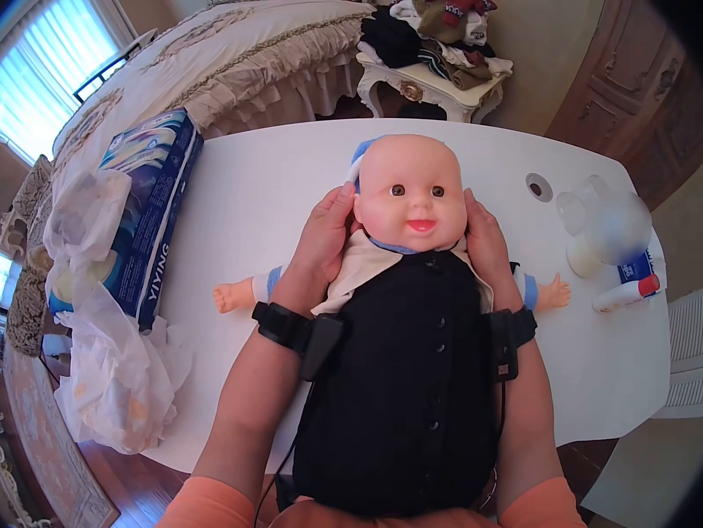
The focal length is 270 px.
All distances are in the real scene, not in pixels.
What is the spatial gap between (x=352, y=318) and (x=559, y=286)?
28.2cm

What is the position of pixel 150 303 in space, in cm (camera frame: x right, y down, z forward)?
(-26.8, 5.2, 28.7)

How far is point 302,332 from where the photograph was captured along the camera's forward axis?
0.259 metres

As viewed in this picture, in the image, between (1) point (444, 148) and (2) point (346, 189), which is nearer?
(1) point (444, 148)

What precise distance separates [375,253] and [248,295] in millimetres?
151

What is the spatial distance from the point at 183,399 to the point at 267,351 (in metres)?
0.174

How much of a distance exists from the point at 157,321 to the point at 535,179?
0.642 metres

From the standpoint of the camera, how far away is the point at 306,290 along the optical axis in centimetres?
26.3

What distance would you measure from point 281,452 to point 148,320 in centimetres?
24.3

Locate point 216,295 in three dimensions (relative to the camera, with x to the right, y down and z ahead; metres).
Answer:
(-0.163, 0.038, 0.297)

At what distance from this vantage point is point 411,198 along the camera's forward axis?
22.1 cm

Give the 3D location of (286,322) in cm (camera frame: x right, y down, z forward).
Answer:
(-6.2, 5.6, 25.0)

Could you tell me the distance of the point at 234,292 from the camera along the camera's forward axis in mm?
298

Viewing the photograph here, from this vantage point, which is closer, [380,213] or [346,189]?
[380,213]

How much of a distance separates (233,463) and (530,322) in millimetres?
324

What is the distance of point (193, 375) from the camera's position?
0.945ft

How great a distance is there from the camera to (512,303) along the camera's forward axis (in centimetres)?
24.5

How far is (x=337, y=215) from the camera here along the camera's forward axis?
27.4 centimetres

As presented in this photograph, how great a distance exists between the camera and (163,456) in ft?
0.753

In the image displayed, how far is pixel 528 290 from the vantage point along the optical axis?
0.274 metres
